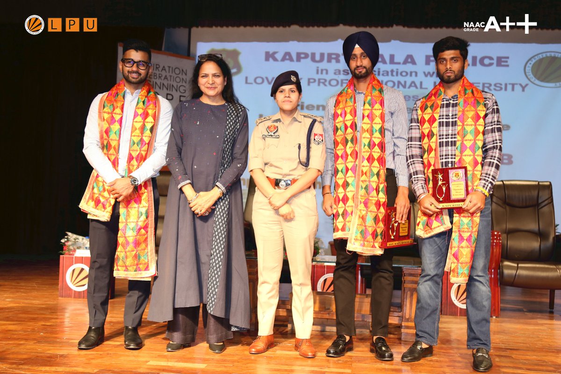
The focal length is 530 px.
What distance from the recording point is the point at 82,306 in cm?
393

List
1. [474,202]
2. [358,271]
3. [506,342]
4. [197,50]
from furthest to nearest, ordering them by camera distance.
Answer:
[197,50] > [358,271] > [506,342] > [474,202]

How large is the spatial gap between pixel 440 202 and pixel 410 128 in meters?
0.43

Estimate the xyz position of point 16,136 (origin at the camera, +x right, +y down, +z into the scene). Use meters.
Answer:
(-3.39, -0.65, 6.85)

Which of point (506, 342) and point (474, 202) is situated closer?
point (474, 202)

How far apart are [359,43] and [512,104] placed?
11.9ft

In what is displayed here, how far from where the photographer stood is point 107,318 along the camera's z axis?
3557 mm

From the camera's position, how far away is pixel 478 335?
8.69 ft

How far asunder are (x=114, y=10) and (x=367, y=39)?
3941mm

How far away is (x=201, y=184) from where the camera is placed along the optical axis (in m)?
2.86

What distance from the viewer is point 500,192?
15.2ft

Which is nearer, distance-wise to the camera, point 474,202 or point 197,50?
point 474,202

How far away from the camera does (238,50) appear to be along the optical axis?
6.07m

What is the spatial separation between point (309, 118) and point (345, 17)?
3.15m

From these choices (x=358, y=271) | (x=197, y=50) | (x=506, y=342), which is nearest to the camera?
(x=506, y=342)

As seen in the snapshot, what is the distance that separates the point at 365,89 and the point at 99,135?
57.9 inches

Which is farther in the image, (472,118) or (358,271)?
(358,271)

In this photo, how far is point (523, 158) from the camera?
568cm

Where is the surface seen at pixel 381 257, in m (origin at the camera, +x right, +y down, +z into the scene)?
(0.52, 0.37, 2.77)

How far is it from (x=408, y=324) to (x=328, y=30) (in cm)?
377

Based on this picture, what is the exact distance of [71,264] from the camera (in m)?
4.23

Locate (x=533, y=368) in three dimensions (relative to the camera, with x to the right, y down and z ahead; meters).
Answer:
(1.26, 0.91, 2.67)

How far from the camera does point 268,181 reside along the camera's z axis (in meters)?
2.80
